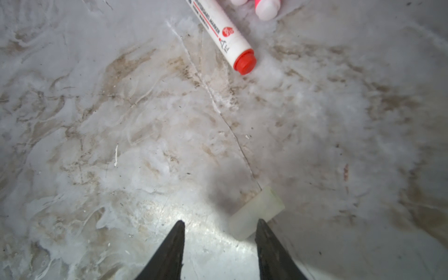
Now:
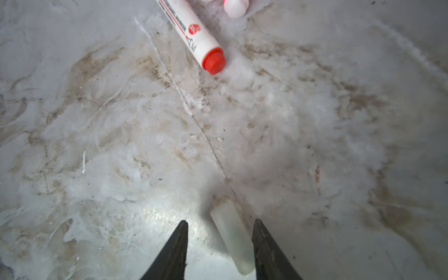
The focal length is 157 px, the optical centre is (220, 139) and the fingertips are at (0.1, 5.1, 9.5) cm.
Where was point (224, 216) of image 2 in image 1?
[250, 210]
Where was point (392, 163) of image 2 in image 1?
[425, 164]
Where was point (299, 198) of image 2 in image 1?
[326, 196]
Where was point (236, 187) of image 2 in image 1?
[262, 182]
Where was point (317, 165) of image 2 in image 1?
[346, 164]
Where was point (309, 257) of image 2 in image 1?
[335, 254]
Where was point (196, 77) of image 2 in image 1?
[225, 77]
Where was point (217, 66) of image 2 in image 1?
[248, 67]
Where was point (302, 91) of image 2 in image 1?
[331, 92]
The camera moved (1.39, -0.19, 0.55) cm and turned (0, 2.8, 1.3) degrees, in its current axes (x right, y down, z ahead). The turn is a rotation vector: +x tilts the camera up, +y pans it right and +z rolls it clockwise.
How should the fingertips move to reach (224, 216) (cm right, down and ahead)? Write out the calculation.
In image 1: (250, 210)
Lens distortion: small
Corrected for the turn = (250, 210) rotated by (0, -2.8, -1.3) degrees = (244, 209)
Parallax in x = 244 - 224 = 20 px
Pixels from centre = 244 - 220 = 24 px
Depth = (focal length * move right - pixels from centre * move ahead) / parallax = (157 * 1.39 - 24 * 0.55) / 20 = (218.23 - 13.2) / 20 = 205.03 / 20 = 10.3 cm
Right of the camera: about 0.3 cm
Down from the camera: about 4.7 cm
Offset = (right, down, depth) - fingertips = (0.3, 4.7, 10.3) - (0.1, 5.1, 9.5) = (0.2, -0.4, 0.8) cm
Is that point where the fingertips would close? maybe
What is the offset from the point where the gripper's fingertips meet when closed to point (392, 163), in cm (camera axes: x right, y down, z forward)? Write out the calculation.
In image 1: (425, 164)
Lens distortion: small
Corrected for the turn = (425, 164) rotated by (0, -2.8, -1.3) degrees = (406, 158)
Parallax in x = 406 - 392 = 14 px
Pixels from centre = 406 - 220 = 186 px
Depth = (focal length * move right - pixels from centre * move ahead) / parallax = (157 * 1.39 - 186 * 0.55) / 14 = (218.23 - 102.3) / 14 = 115.93 / 14 = 8.3 cm
Right of the camera = (x - centre x) * depth / focal length = (392 - 220) * 8.3 / 157 = 9.1 cm
Down from the camera = (y - centre y) * depth / focal length = (163 - 139) * 8.3 / 157 = 1.3 cm
Offset = (right, down, depth) - fingertips = (9.1, 1.3, 8.3) - (0.1, 5.1, 9.5) = (9.0, -3.8, -1.2) cm
Is that point where the fingertips would close? no
